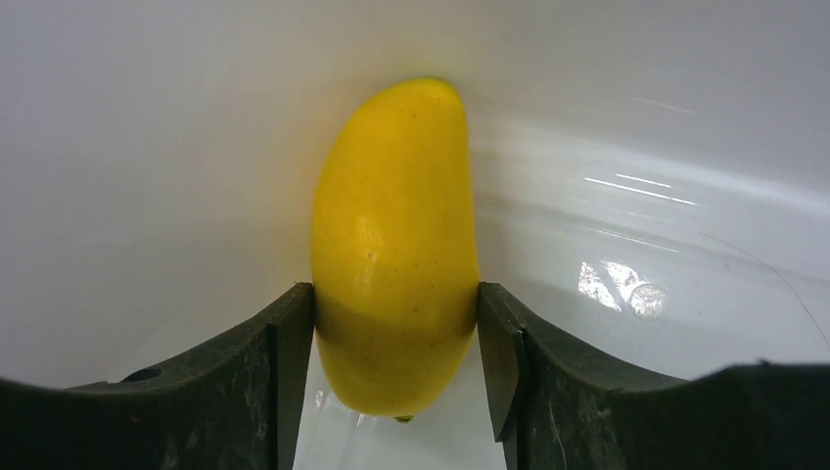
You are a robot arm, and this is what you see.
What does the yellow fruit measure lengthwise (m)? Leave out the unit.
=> 0.110
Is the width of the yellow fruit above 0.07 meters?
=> No.
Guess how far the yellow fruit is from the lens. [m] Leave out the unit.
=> 0.129
